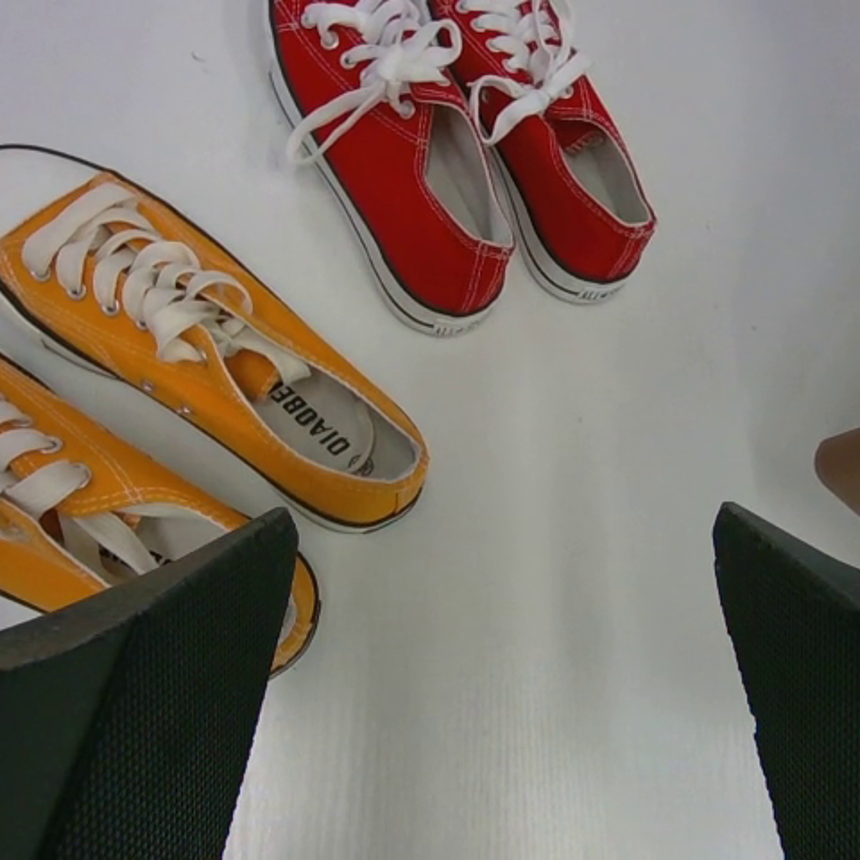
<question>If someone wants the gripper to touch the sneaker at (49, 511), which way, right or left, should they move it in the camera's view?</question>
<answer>Left</answer>
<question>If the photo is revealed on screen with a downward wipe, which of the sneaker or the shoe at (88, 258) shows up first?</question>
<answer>The shoe</answer>
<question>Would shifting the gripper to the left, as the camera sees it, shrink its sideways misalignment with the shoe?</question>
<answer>Yes</answer>
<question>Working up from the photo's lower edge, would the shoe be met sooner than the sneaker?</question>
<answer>No</answer>
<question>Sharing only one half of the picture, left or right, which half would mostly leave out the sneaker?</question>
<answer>Right</answer>
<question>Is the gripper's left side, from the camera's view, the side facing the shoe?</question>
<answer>Yes</answer>
